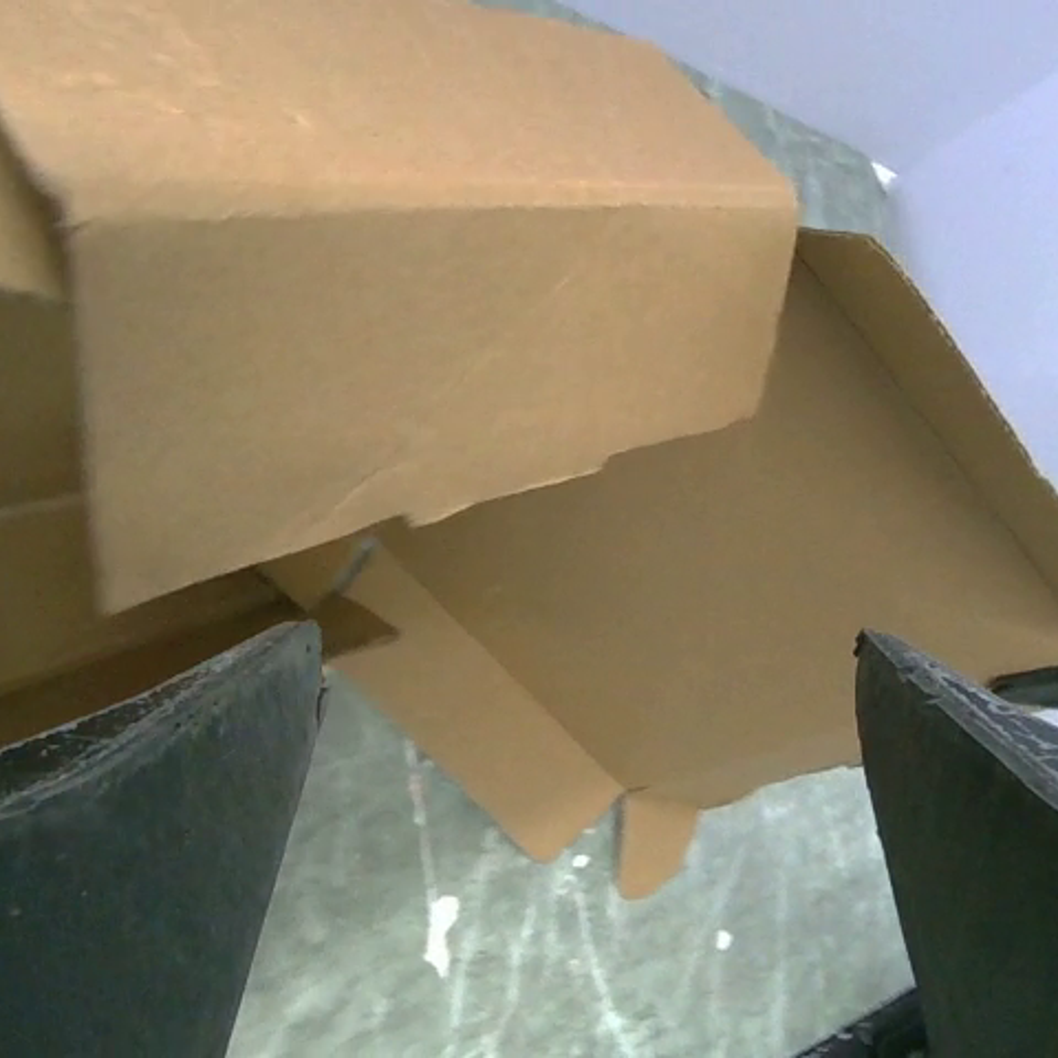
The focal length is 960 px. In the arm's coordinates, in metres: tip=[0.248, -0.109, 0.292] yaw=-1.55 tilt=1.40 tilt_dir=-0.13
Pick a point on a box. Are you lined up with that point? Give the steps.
Box: pixel (629, 611)
Going straight down, the gripper lands at: (102, 838)
Offset right in the image ≈ 0.157 m
Offset up in the image ≈ 0.099 m
Image right, in the arm's axes = (cos(yaw), sin(yaw)) = (cos(-1.55), sin(-1.55)) = (0.021, -1.000)
Image up, in the arm's axes = (-sin(yaw), cos(yaw)) = (1.000, 0.021)
Move = offset right × image right + offset up × image up = 0.157 × (0.021, -1.000) + 0.099 × (1.000, 0.021) = (0.102, -0.155) m
New position = tip + move = (0.248, -0.109) + (0.102, -0.155) = (0.350, -0.264) m
Distance to move = √(0.102² + (-0.155)²) = 0.186 m
Lined up (within 0.02 m)? 0.186 ≥ 0.02, so no
